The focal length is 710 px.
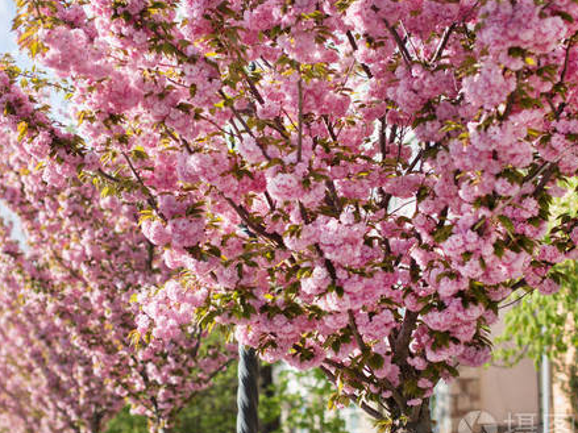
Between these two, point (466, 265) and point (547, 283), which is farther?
point (547, 283)

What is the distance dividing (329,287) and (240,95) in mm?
1231

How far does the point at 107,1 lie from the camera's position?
4.10m

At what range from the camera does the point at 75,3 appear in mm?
4829

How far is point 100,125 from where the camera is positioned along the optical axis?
443 centimetres

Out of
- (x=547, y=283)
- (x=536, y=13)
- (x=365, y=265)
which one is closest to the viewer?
(x=536, y=13)

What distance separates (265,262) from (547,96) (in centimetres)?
177

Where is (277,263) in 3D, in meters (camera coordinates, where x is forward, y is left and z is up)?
(4.15, 0.07, -0.28)

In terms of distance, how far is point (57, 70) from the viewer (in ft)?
13.7

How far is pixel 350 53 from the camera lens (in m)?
4.70

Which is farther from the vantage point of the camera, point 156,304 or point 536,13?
point 156,304

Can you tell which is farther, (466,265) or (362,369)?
(362,369)

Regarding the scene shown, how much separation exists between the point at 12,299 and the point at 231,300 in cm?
1310

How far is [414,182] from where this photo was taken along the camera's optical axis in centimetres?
411

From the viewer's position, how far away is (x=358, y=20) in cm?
377

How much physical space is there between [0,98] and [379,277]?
2.74 meters

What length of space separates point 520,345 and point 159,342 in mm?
5366

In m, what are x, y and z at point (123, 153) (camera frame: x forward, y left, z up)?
(4.34, 1.01, 0.39)

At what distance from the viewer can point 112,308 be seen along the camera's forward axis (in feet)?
31.3

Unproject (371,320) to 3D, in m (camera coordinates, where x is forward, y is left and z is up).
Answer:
(3.99, -0.47, -0.58)

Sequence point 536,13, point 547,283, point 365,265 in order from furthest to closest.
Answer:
point 547,283 → point 365,265 → point 536,13

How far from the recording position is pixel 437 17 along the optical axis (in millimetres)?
4038

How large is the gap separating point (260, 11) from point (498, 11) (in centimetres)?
141
